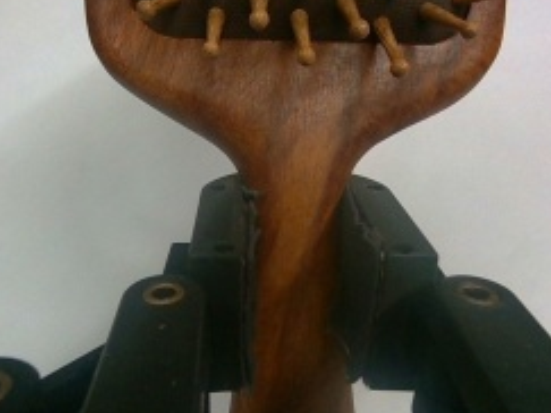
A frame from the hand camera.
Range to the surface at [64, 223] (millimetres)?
roughly 229 millimetres

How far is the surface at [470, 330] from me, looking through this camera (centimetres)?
roughly 6.4 centimetres

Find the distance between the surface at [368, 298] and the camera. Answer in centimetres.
roughly 7.5 centimetres

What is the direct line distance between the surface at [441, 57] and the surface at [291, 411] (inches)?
roughly 2.6 inches

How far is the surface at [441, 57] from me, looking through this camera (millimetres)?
roughly 84 millimetres

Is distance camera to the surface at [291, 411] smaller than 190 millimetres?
yes

